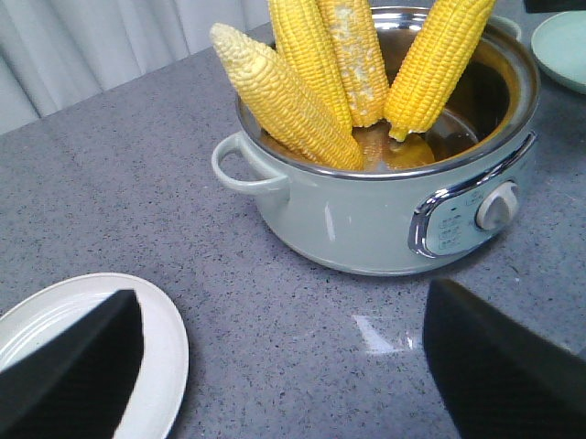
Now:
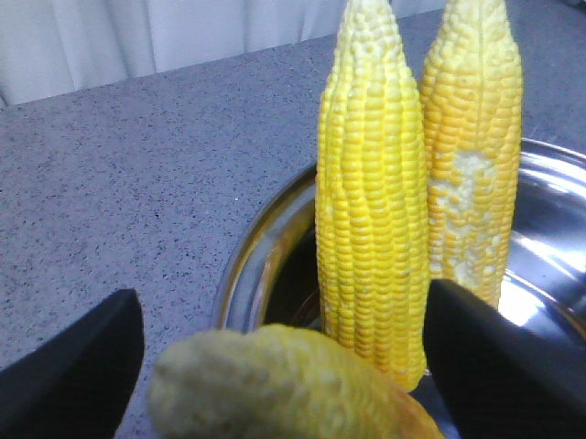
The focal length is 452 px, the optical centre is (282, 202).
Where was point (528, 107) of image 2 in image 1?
hidden
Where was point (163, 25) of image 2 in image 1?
[189, 20]
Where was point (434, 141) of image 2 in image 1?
[324, 7]
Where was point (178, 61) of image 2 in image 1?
[203, 44]
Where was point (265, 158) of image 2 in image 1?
hidden
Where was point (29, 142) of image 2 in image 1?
[124, 107]
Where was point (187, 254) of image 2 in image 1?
hidden
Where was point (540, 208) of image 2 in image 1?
[403, 41]
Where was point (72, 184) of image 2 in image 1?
[155, 121]
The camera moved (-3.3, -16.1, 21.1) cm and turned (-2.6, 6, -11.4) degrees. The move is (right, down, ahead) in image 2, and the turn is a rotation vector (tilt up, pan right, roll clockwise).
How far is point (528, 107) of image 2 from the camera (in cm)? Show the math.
In image 1: hidden, so can't triangulate
Depth ≈ 48.8 cm
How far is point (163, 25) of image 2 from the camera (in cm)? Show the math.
In image 1: (189, 20)
Lens distortion: small
Without the rotation = (189, 20) rotated by (2.6, -6, 11.4) degrees = (178, -29)
Disparity in y = -29 − 25 = -54 px
Pixels from centre = -29 − 202 = -231 px
Depth = (focal length × move down − pixels from centre × move ahead) / disparity = (452 × (-16.1) − (-231) × 21.1) / (-54) = (-7277.2 − (-4874.1)) / (-54) = -2403.1 / (-54) = 44.5 cm
